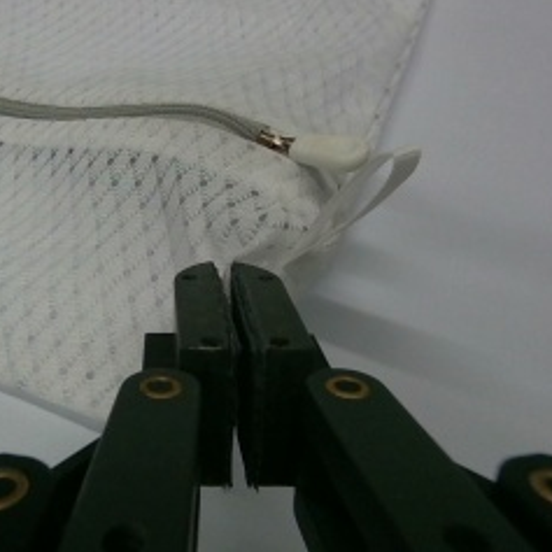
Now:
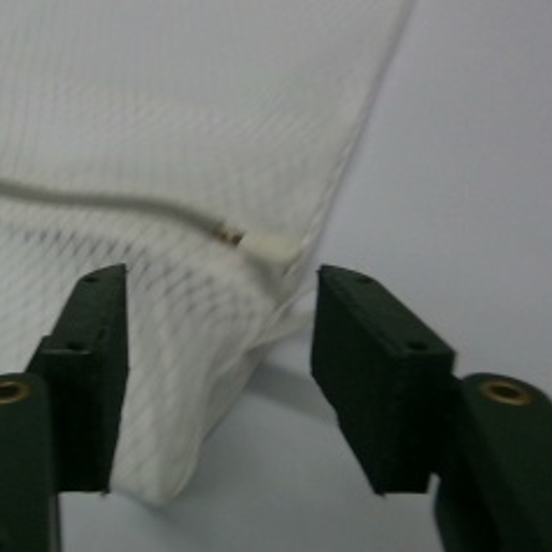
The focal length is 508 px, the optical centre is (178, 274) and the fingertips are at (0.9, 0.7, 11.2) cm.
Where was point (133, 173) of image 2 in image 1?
[157, 78]
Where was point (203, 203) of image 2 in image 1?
[240, 111]
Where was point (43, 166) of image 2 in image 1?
[52, 78]
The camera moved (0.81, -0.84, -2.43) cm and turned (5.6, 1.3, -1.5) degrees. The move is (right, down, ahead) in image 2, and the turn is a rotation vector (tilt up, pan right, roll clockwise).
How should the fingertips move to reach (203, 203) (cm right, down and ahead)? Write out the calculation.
Same point in image 1: (240, 111)
Lens distortion: small
With the camera's turn undone = (240, 111) rotated by (-5.6, -1.3, 1.5) degrees = (230, 166)
Parallax in y = 166 − 203 = -37 px
Pixels from centre = 166 − 274 = -108 px
Depth = (focal length × move down − pixels from centre × move ahead) / parallax = (508 × (-0.84) − (-108) × (-2.43)) / (-37) = (-426.72 − 262.44) / (-37) = -689.16 / (-37) = 18.6 cm
Right of the camera = (x − centre x) × depth / focal length = (203 − 178) × 18.6 / 508 = 0.9 cm
Down from the camera = (y − centre y) × depth / focal length = (203 − 274) × 18.6 / 508 = -2.6 cm
From the fingertips = (right, down, depth) − fingertips = (0.9, -2.6, 18.6) − (0.9, 0.7, 11.2) = (0.0, -3.3, 7.4) cm
Would closing now pinch that exact spot? no
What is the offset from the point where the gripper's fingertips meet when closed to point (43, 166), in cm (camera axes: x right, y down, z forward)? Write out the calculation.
Same point in image 1: (52, 78)
Lens distortion: small
With the camera's turn undone = (52, 78) rotated by (-5.6, -1.3, 1.5) degrees = (48, 129)
Parallax in y = 129 − 166 = -37 px
Pixels from centre = 129 − 274 = -145 px
Depth = (focal length × move down − pixels from centre × move ahead) / parallax = (508 × (-0.84) − (-145) × (-2.43)) / (-37) = (-426.72 − 352.35) / (-37) = -779.07 / (-37) = 21.1 cm
Right of the camera = (x − centre x) × depth / focal length = (43 − 178) × 21.1 / 508 = -5.6 cm
Down from the camera = (y − centre y) × depth / focal length = (166 − 274) × 21.1 / 508 = -4.5 cm
From the fingertips = (right, down, depth) − fingertips = (-5.6, -4.5, 21.1) − (0.9, 0.7, 11.2) = (-6.5, -5.2, 9.9) cm
Would closing now pinch that exact spot? no
